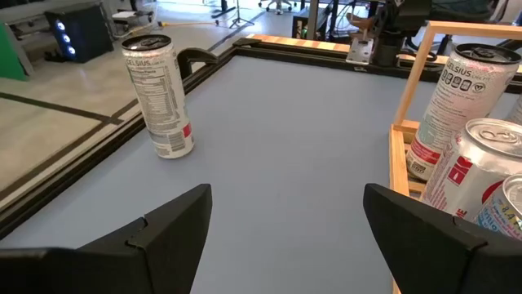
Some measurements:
the lone can near (x=159, y=93) span across (millimeters) = 57
object length the lone can near (x=159, y=93) (millimeters) = 163
the lone can near (x=159, y=93) range from camera (millimeters) = 316
